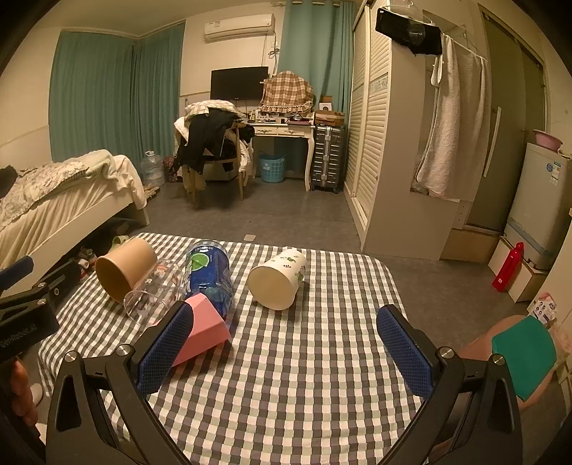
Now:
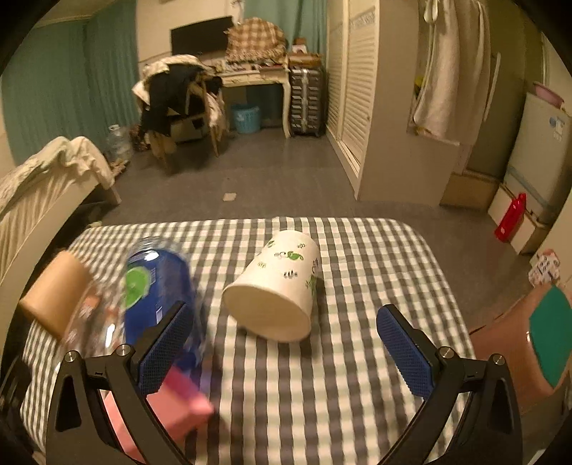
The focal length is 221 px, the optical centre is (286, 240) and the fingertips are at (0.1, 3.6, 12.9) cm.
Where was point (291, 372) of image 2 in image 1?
[280, 328]
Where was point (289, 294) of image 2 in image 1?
[285, 274]
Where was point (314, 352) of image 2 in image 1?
[296, 320]
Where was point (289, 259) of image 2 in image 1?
[288, 260]
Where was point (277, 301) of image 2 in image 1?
[278, 277]
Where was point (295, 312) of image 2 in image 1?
[287, 285]
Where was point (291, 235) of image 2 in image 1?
[292, 251]
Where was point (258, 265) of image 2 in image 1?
[271, 260]
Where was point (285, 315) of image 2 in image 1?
[281, 287]
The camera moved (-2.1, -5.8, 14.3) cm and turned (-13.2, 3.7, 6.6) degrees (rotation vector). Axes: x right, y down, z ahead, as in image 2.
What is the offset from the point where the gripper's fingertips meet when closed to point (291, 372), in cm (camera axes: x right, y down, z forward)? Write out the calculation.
In image 1: (280, 328)
Lens distortion: too large to triangulate
Estimated depth ~ 16.0 cm
Right of the camera ~ 0.5 cm
Down from the camera ~ 11.1 cm
Offset = (right, down, depth) - fingertips = (0.5, 11.1, 16.0) - (0.1, 3.6, 12.9) = (0.4, 7.5, 3.1) cm
If I closed now, would that point be between the fingertips? no
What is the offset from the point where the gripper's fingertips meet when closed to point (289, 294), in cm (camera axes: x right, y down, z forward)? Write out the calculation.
In image 1: (285, 274)
Lens distortion: small
Without the rotation = (285, 274) rotated by (13.2, -3.7, -6.6) degrees = (272, 224)
Disparity in y = 224 - 294 = -70 px
Pixels from centre = 224 - 240 = -16 px
Depth = (focal length * move down - pixels from centre * move ahead) / disparity = (221 * (-5.8) - (-16) * 14.3) / (-70) = (-1281.8 - (-228.8)) / (-70) = -1053 / (-70) = 15.0 cm
Right of the camera = (x - centre x) * depth / focal length = (289 - 286) * 15.0 / 221 = 0.2 cm
Down from the camera = (y - centre y) * depth / focal length = (294 - 240) * 15.0 / 221 = 3.7 cm
Offset = (right, down, depth) - fingertips = (0.2, 3.7, 15.0) - (0.1, 3.6, 12.9) = (0.1, 0.1, 2.1) cm
If I closed now, would that point be between the fingertips? no
